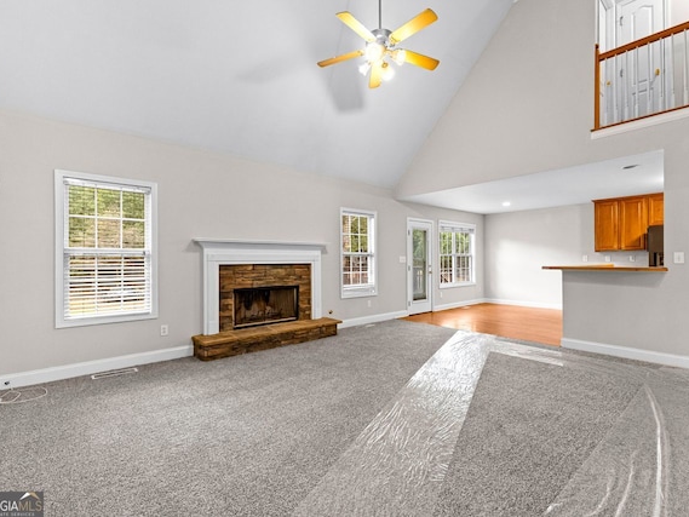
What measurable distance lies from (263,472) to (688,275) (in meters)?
4.58

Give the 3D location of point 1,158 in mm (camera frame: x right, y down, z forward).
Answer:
(-3206, -943, 3325)

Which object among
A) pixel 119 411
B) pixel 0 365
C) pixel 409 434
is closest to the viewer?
pixel 409 434

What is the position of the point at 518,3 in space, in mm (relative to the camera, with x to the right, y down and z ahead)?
(2556, -3740, 4957)

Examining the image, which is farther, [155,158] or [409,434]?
[155,158]

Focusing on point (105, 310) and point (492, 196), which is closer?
point (105, 310)

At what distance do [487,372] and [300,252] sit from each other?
315 centimetres

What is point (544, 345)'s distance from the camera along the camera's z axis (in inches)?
180

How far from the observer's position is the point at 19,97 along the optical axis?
3342mm

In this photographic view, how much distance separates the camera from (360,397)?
295 cm

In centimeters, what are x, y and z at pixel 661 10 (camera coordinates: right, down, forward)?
(474, -370, 499)

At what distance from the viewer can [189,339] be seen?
173 inches

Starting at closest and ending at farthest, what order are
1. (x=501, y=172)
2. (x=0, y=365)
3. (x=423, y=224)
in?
(x=0, y=365), (x=501, y=172), (x=423, y=224)

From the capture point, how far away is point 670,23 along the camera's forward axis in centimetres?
490

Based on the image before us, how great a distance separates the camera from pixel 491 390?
3028 mm

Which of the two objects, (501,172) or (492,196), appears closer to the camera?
(501,172)

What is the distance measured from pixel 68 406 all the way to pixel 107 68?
10.3 feet

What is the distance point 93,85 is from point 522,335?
6.17 meters

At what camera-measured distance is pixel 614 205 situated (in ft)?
21.8

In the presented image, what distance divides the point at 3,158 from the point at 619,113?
7.39 metres

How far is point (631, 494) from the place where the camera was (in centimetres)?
165

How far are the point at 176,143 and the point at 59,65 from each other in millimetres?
1227

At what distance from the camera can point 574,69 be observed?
4358 millimetres
